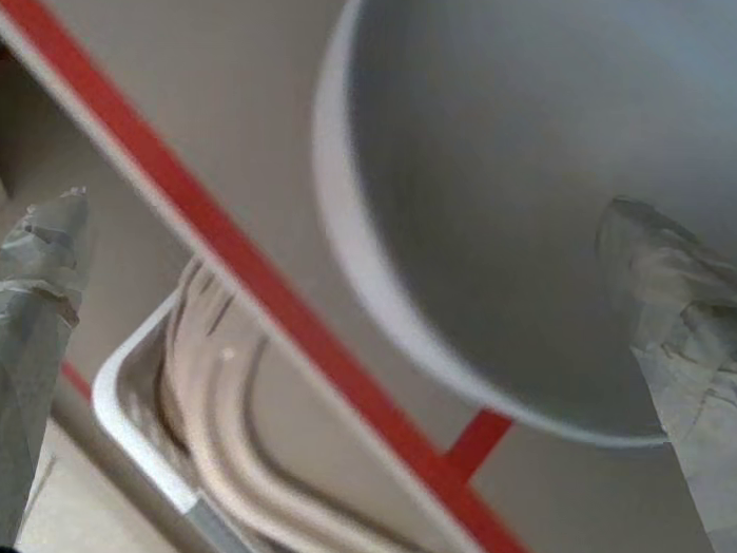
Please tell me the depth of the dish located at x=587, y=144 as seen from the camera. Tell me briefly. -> Its depth is about 176 mm.
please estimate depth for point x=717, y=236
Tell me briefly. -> Roughly 164 mm from the viewpoint.
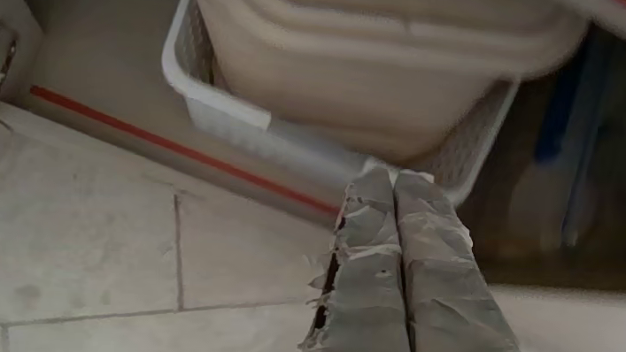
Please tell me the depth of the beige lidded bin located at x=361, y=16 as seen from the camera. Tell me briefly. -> Its depth is about 329 mm.
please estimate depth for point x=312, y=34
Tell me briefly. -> Roughly 329 mm from the viewpoint.
